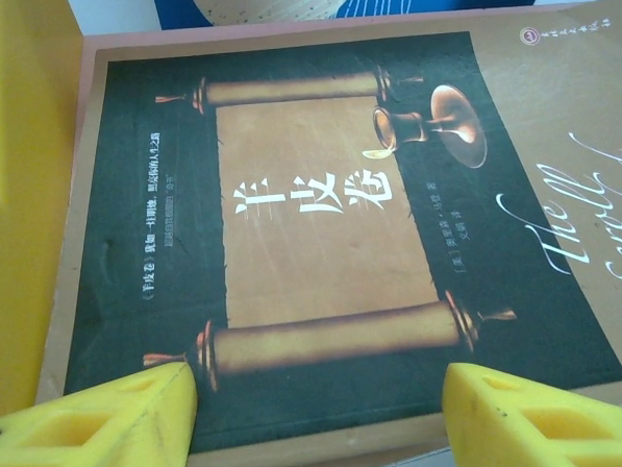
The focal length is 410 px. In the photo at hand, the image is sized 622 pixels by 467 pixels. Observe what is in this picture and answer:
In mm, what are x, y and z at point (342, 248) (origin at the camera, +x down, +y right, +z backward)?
(4, 9, -120)

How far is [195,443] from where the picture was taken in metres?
0.092

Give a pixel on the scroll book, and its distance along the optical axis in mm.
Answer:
(322, 223), 123 mm

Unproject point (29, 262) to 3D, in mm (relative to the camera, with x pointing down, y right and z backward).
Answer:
(7, -72, -104)

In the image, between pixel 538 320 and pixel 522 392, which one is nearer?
pixel 522 392

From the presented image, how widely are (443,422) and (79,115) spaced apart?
16.0 cm

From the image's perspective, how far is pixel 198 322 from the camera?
4.18 inches

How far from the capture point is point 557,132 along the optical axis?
14.7 cm

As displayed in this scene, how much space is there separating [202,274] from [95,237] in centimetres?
3.4

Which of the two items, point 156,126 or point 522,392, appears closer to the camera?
point 522,392

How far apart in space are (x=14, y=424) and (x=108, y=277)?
1.95 inches

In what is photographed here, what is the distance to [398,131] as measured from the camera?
144 millimetres

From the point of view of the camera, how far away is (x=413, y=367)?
104mm

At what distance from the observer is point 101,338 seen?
0.337 feet

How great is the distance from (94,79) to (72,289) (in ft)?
0.277

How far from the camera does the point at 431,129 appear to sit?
0.474ft

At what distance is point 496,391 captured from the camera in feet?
0.246

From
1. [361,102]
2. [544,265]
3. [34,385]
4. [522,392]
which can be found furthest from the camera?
[361,102]
